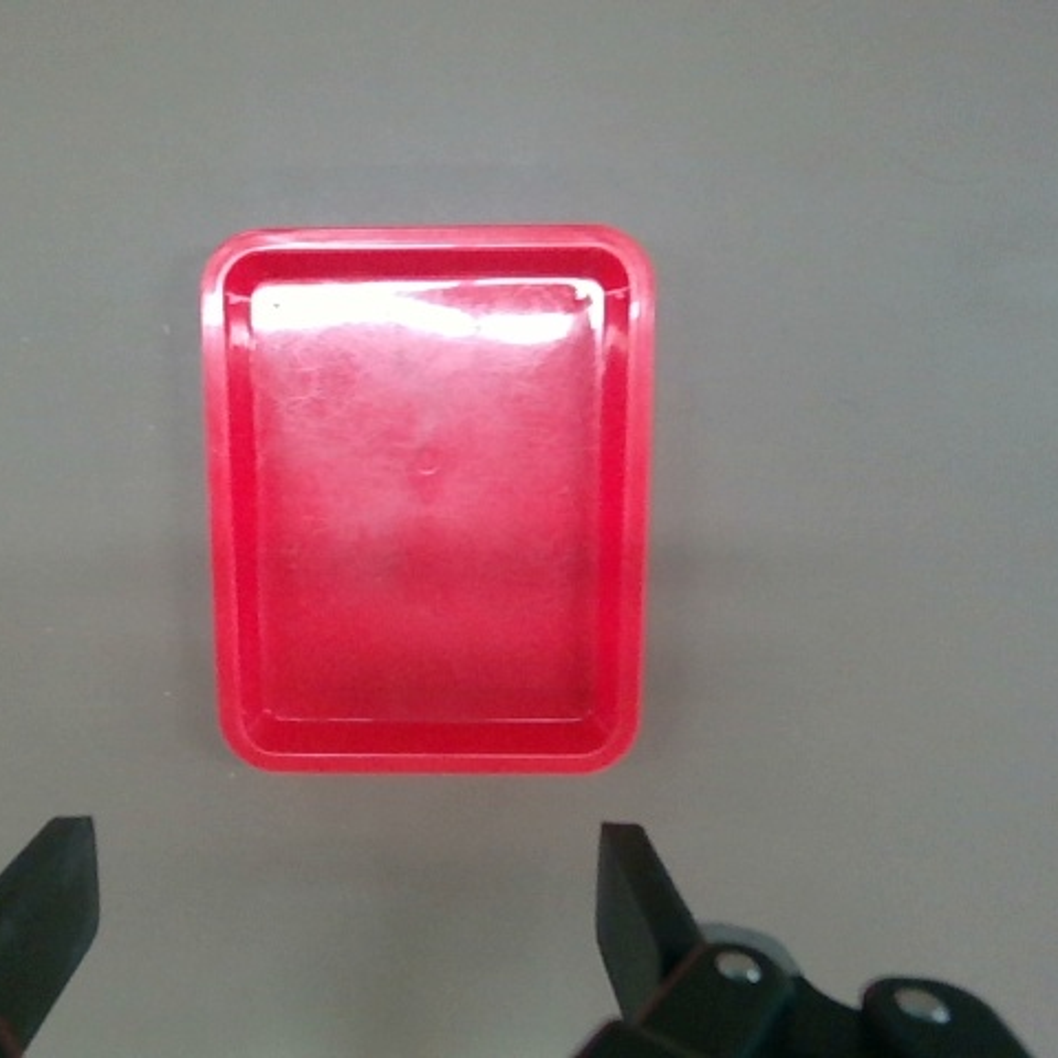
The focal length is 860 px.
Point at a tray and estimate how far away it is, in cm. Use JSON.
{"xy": [428, 497], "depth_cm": 54.2}
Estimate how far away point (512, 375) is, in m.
0.528
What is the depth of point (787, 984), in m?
0.102
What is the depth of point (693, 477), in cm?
53.6
